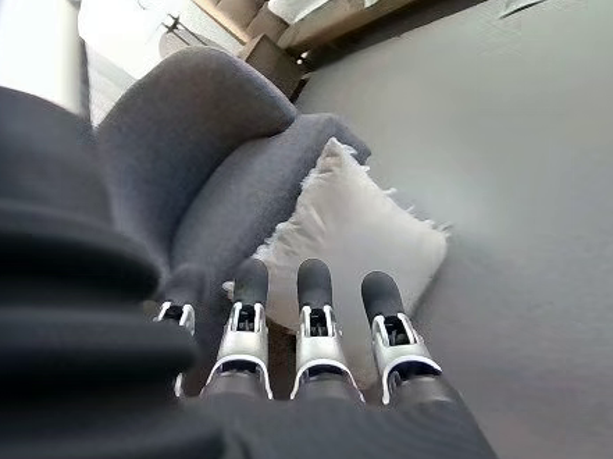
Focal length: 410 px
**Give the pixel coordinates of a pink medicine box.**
Not found

